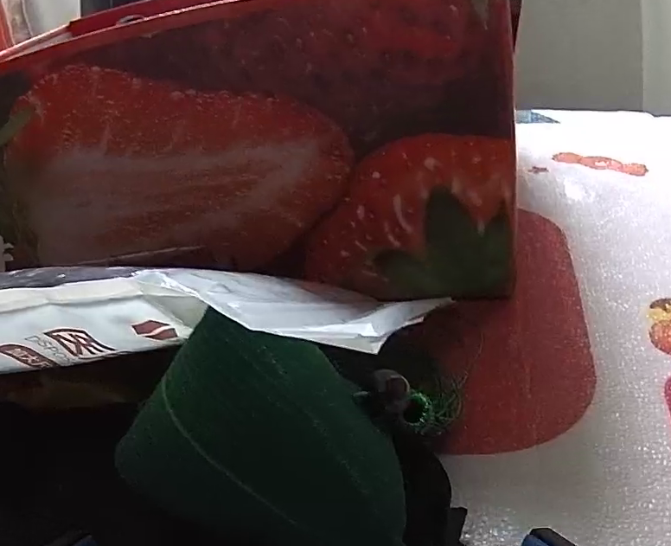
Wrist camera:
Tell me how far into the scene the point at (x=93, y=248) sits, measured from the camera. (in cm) 28.0 centimeters
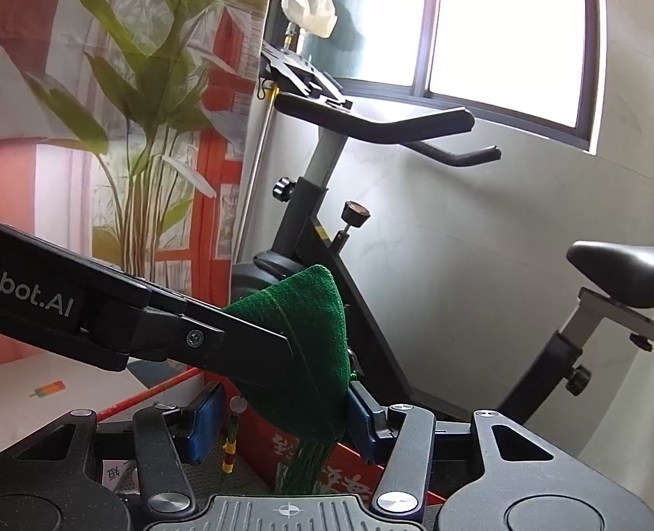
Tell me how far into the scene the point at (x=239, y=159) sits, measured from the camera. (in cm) 69.4 centimeters
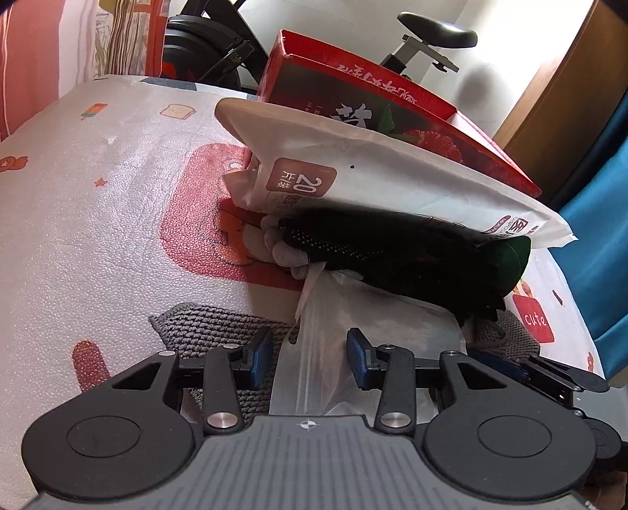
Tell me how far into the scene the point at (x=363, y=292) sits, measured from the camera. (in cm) 20.1 centimeters
